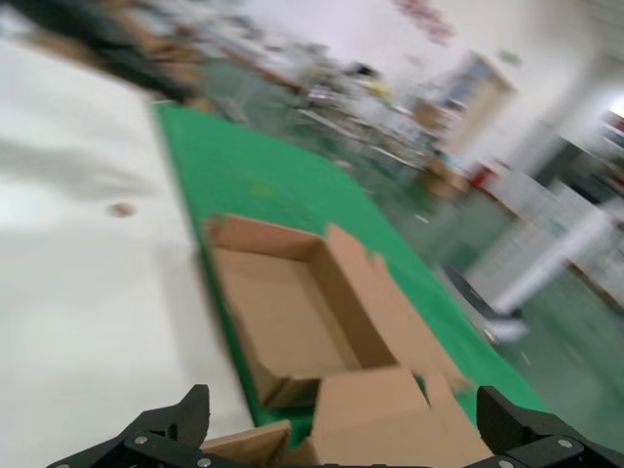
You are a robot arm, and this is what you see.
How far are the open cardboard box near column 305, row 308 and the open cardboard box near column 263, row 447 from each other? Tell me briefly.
Close to 9.5 in.

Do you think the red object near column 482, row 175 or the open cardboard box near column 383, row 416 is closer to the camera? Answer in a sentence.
The closer one is the open cardboard box.

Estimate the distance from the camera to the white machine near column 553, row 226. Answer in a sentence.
I'd say 87.2 in.

